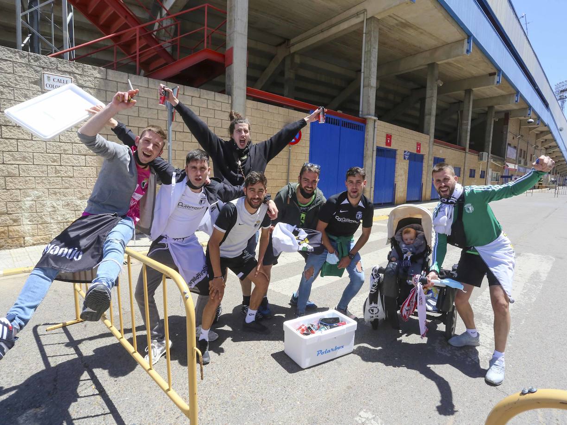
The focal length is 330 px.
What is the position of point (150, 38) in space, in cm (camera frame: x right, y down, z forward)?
(-396, -515, 979)

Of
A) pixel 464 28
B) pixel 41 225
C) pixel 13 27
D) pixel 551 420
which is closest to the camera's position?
pixel 551 420

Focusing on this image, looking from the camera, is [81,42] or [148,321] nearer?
[148,321]

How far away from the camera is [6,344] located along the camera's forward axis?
6.79 ft

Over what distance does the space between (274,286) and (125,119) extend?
222 inches

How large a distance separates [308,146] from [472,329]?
32.5 feet

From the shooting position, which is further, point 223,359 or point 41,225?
point 41,225

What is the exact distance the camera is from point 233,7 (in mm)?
9635

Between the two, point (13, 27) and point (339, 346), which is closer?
point (339, 346)

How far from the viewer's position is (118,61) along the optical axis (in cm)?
898

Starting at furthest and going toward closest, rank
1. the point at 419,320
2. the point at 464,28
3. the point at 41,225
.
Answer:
the point at 464,28, the point at 41,225, the point at 419,320

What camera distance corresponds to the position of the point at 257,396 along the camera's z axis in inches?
104

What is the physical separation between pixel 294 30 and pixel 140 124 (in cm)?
1064

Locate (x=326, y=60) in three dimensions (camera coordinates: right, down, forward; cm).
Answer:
(241, -868, 1911)

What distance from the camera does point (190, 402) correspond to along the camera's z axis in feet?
6.78

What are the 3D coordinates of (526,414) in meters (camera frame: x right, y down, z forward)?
(1.85, 1.53, 2.59)

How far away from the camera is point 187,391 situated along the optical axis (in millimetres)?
2621

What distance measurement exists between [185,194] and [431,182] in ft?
69.4

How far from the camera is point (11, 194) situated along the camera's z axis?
630 cm

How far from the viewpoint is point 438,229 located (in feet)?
11.6

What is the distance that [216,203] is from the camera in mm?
3500

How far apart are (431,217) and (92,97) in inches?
141

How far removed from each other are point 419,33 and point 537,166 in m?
15.4
